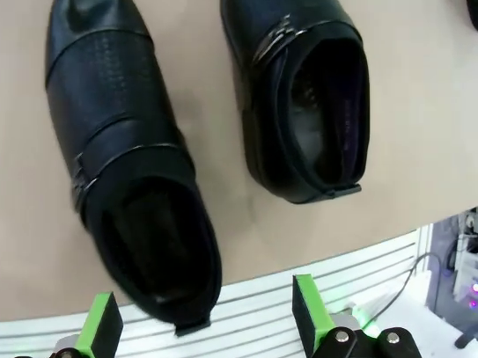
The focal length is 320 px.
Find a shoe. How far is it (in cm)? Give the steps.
Location: (138, 203)
Opposite edges: (70, 175), (183, 140)
Apparent size = sqrt((183 - 70)^2 + (175 - 140)^2) = 118 px
Actual size ≈ 7.2 cm
Depth = focal length * actual size / apparent size = 320 * 7.2 / 118 = 19.5 cm
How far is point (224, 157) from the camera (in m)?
0.27
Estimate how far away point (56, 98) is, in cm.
19.4
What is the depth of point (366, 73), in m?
0.19
